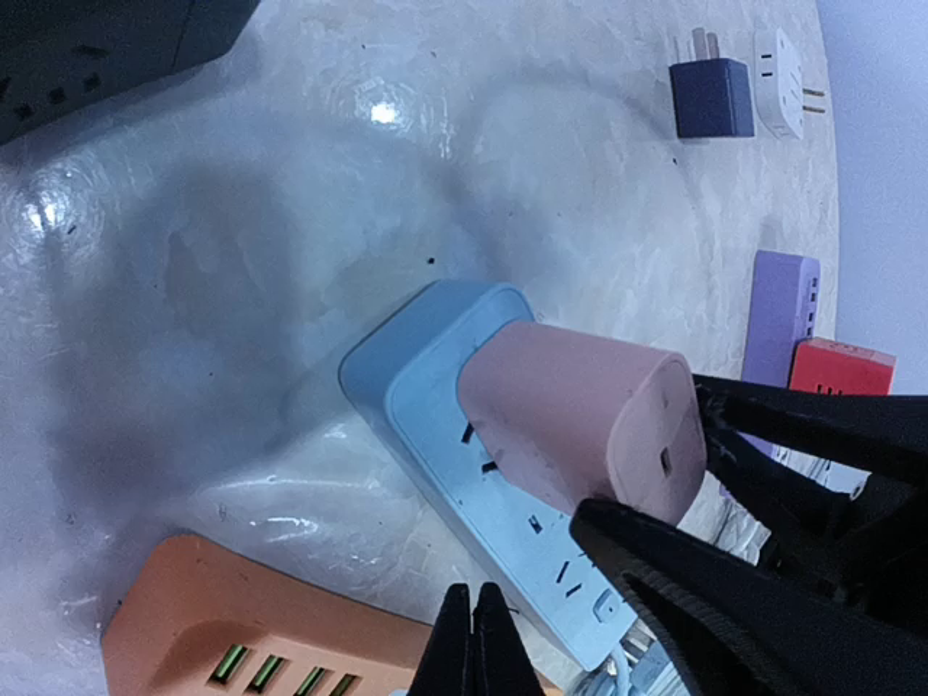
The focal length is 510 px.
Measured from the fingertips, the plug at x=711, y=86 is 201 mm away.
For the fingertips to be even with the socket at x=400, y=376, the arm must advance 28 mm.
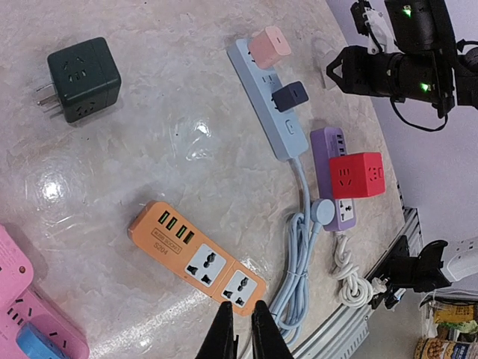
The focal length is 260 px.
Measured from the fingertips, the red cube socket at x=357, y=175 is 281 mm away.
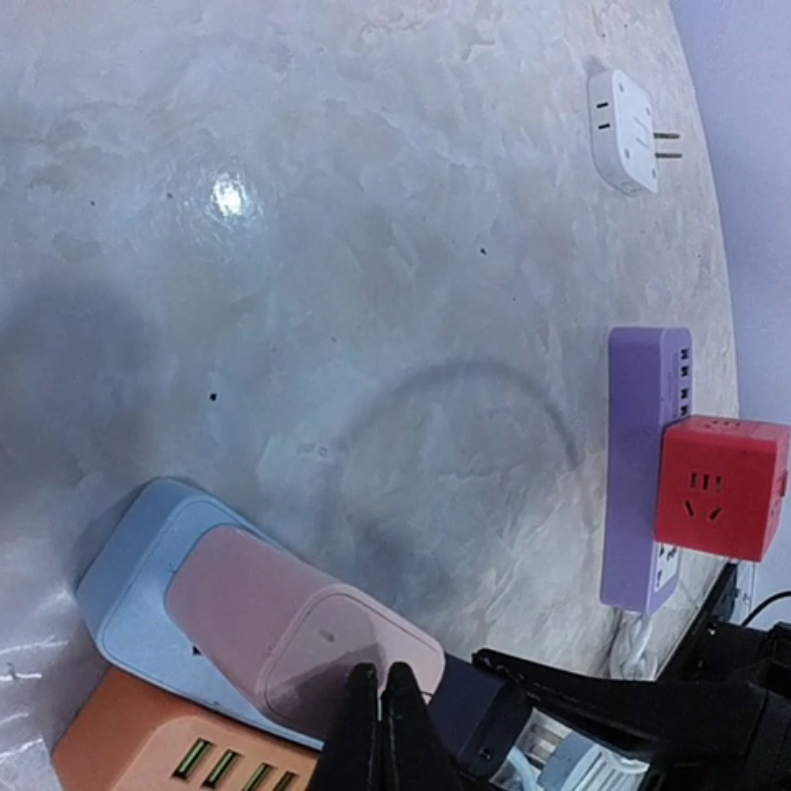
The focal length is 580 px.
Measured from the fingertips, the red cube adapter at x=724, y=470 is 217 mm away.
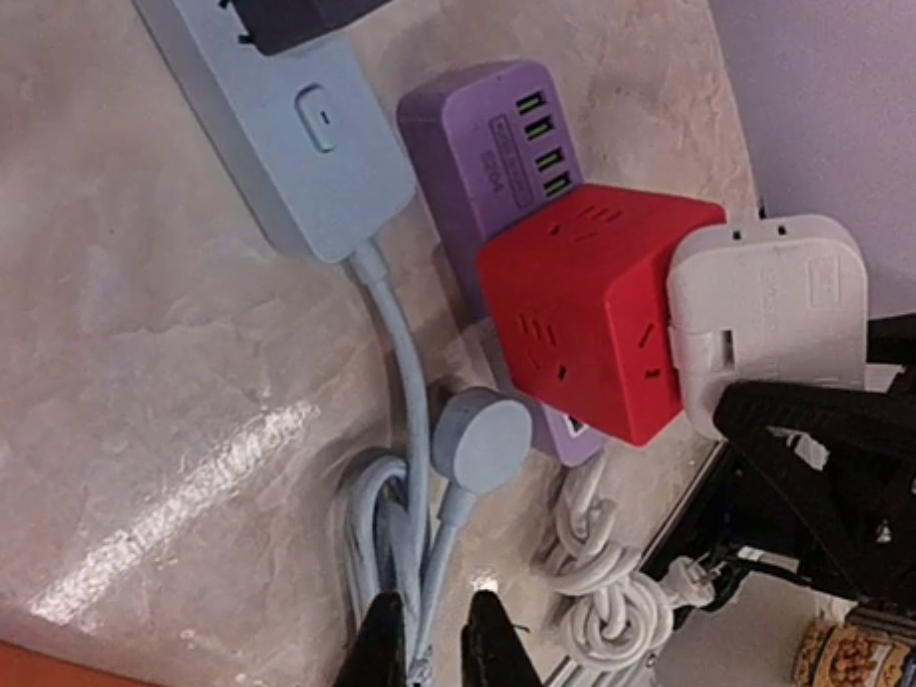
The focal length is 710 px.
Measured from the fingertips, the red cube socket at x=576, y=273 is 123 mm away.
